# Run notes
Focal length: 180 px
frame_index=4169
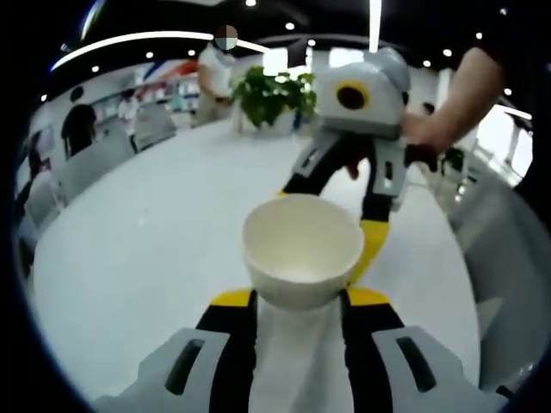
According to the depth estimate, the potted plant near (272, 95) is 56 cm from the camera.
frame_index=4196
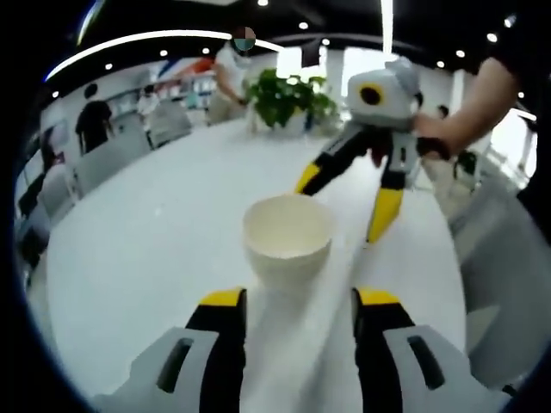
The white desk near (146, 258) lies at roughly 24 cm from the camera.
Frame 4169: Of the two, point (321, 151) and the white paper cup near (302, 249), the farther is point (321, 151).
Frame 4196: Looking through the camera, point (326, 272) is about 24 cm away.
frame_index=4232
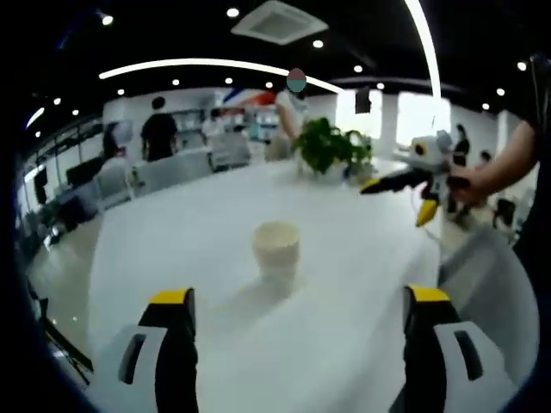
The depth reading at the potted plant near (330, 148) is 79 cm.
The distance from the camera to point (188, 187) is 90 cm.
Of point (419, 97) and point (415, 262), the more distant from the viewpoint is point (419, 97).
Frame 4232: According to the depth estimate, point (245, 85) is 455 cm from the camera.
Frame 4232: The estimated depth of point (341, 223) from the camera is 55 cm.
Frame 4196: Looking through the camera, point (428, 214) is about 35 cm away.
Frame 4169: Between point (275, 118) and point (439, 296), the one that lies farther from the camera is point (275, 118).
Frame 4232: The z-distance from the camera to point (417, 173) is 30 cm.
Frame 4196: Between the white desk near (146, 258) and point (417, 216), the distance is 55 cm.
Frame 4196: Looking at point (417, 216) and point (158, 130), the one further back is point (158, 130).
